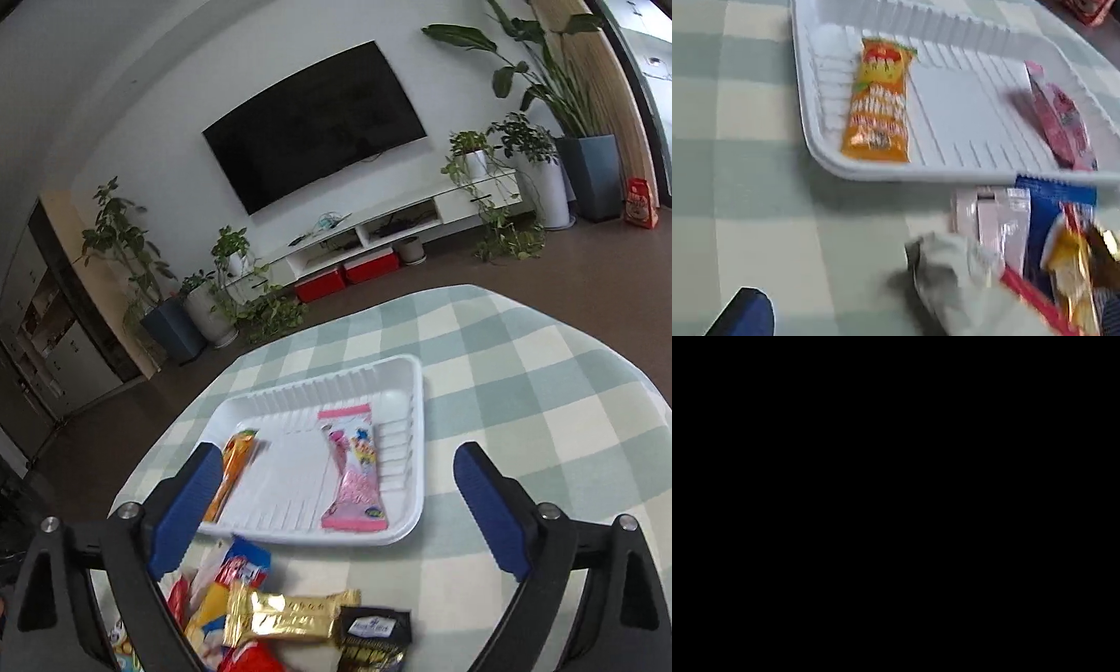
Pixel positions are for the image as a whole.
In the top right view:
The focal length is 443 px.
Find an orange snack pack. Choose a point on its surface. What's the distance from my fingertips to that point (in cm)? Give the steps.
Where the fingertips would meet: pixel (935, 289), depth ~ 13.1 cm
Orange snack pack: pixel (877, 108), depth ~ 28.0 cm
Forward = object depth - fingertip depth = 28.0 - 13.1 = 14.9 cm
Right of the fingertips ~ -3.8 cm
Down from the fingertips ~ -7.7 cm
Distance = sqrt(forward**2 + right**2 + down**2) = sqrt(14.9**2 + (-3.8)**2 + (-7.7)**2) = 17.2 cm
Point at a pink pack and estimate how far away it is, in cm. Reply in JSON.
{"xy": [1060, 124], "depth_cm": 35.5}
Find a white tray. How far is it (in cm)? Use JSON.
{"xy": [986, 88], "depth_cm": 39.0}
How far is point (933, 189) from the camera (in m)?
0.29
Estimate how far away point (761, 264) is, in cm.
20.5
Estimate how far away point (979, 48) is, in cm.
42.8
